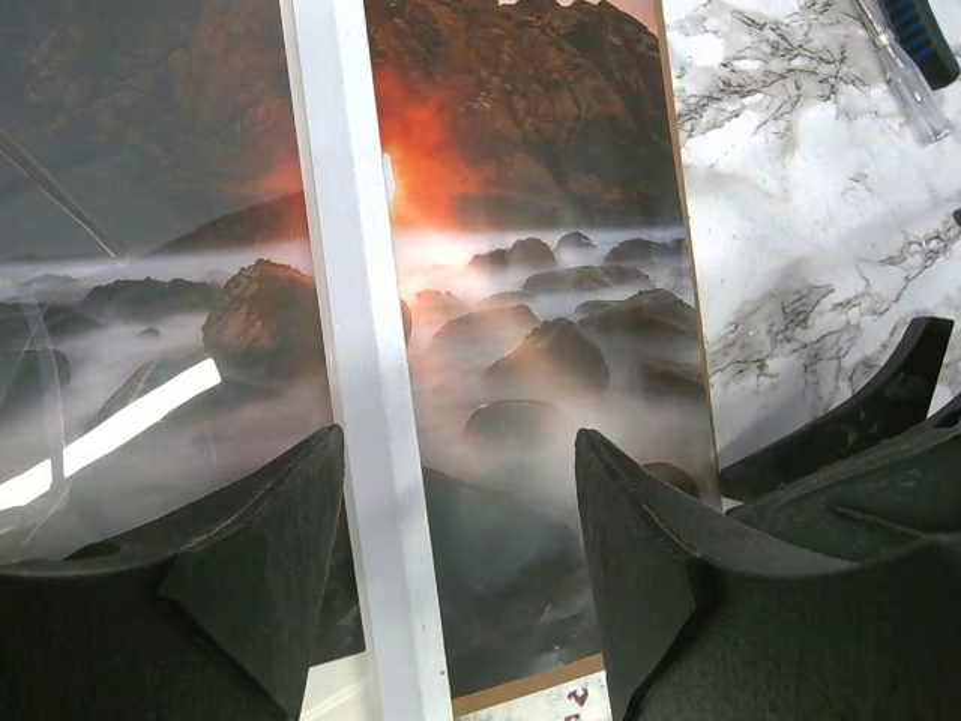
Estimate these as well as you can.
Would the white frame bar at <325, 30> remain out ahead of the end effector after it moves 9 cm forward? Answer in JSON.
Answer: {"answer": true}
Should you shift left or right to be lined up with the white frame bar? Answer in JSON.
Answer: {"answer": "left"}
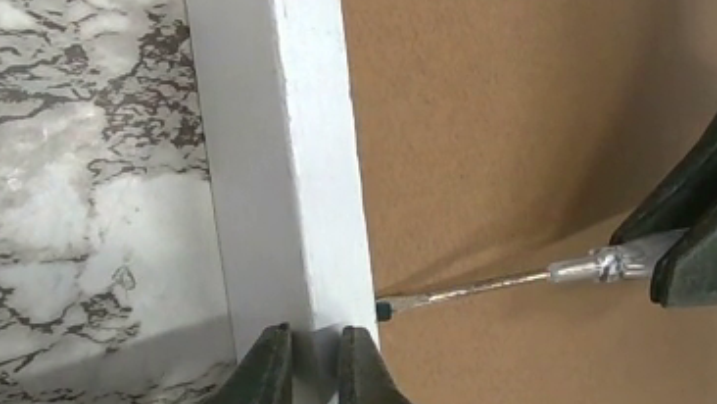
Would the screwdriver remain out ahead of the end effector after it moves 5.8 cm forward? Answer in JSON.
Answer: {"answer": false}
Should you shift left or right to be lined up with the screwdriver? Answer in JSON.
Answer: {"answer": "right"}
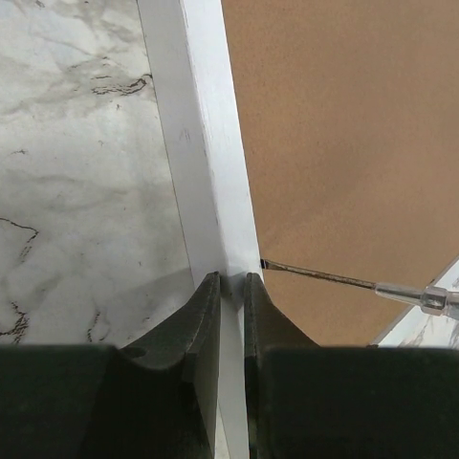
Should you shift left or right to be lined up with the screwdriver? Answer in JSON.
Answer: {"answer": "right"}
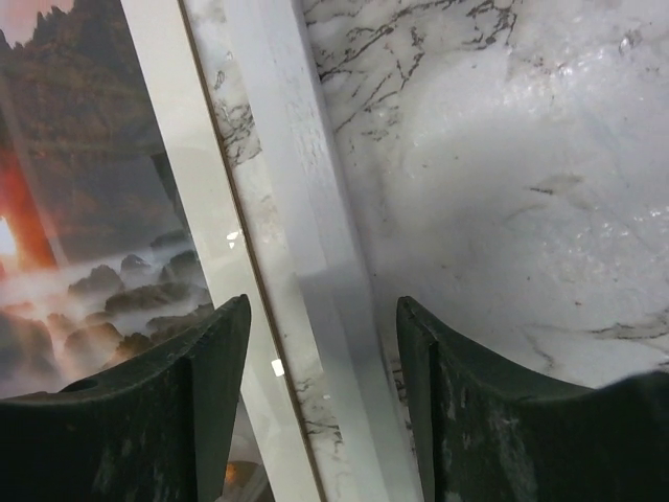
Should you shift left or right to be lined up with the white frame bar at <270, 41>? Answer in JSON.
Answer: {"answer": "left"}
